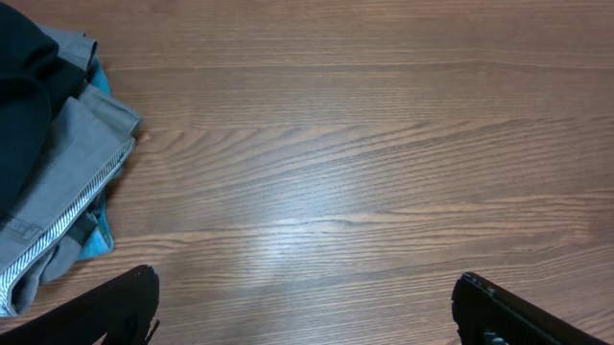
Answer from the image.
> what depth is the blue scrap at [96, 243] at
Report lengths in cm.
About 30.5 cm
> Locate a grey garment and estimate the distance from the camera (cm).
[67, 182], 27.1 cm
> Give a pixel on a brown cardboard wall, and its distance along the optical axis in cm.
I don't see the brown cardboard wall anywhere in the frame.
